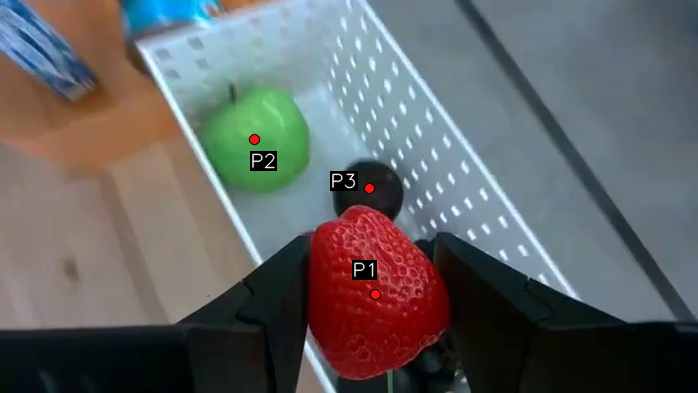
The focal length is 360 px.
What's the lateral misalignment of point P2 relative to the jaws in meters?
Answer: 0.073 to the left
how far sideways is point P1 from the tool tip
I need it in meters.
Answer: 0.004 to the left
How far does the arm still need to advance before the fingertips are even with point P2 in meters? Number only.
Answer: 0.140
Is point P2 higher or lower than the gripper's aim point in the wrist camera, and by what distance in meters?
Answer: 0.006 up
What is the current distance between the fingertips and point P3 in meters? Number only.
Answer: 0.159
